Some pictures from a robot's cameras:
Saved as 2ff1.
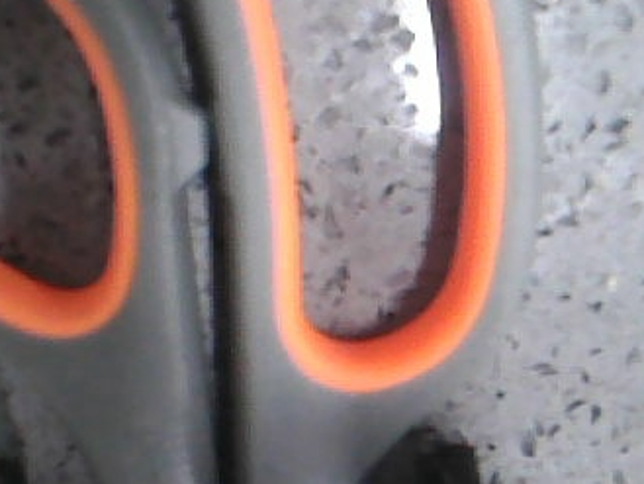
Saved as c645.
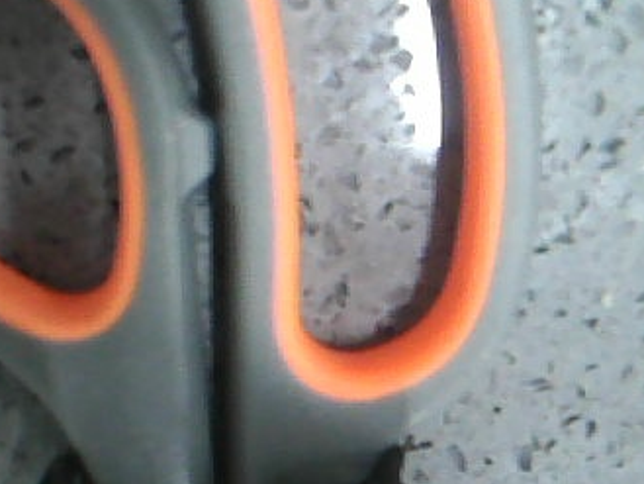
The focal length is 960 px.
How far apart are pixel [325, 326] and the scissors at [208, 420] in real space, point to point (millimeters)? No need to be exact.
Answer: 19
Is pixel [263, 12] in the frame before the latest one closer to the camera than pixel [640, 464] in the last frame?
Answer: Yes
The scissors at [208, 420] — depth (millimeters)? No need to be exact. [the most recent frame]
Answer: 110
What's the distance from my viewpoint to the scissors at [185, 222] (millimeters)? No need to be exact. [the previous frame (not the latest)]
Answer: 106
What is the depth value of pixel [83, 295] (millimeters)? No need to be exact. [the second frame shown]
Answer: 108
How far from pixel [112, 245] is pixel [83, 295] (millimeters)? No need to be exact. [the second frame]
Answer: 8
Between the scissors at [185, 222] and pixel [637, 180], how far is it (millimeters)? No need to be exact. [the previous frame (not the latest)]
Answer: 53
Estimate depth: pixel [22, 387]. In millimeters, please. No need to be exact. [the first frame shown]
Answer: 118
